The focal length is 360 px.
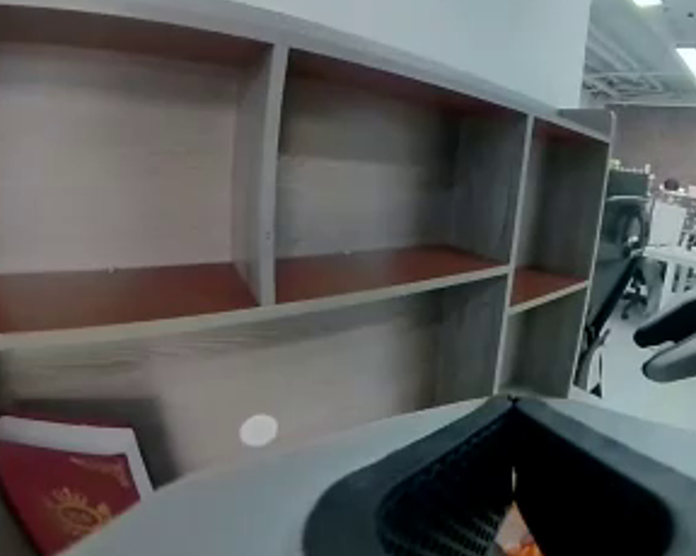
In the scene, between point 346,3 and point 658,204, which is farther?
point 658,204

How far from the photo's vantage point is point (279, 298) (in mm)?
345

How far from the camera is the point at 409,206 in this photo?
1.698 feet

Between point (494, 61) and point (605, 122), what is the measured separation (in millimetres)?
241

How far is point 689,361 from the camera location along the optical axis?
23.1 cm

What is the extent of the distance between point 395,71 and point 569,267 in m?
0.53

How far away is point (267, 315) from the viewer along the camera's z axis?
1.083ft

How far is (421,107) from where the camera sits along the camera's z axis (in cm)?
47.3

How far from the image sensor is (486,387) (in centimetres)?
53.3

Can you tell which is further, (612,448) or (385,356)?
(385,356)

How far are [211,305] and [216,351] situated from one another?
0.515 ft

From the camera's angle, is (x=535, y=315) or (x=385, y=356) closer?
(x=385, y=356)

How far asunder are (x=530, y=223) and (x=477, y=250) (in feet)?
0.77

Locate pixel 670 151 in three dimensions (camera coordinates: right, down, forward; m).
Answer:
(4.164, -1.650, 3.337)

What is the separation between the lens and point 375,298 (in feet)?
1.23

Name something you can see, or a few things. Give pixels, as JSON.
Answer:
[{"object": "book", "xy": [61, 482]}]

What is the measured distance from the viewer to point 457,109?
0.46 meters

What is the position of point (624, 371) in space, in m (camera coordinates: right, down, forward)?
(1.708, 0.693, 1.900)
